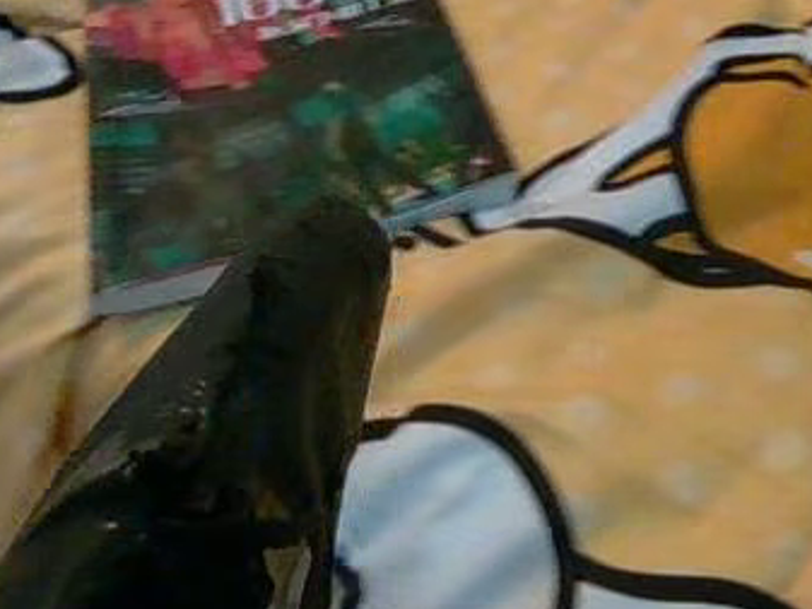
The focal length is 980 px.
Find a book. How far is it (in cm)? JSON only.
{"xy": [275, 61], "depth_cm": 37.5}
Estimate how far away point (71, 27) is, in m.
0.408
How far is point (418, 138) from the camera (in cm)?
34.1
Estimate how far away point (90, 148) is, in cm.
34.8
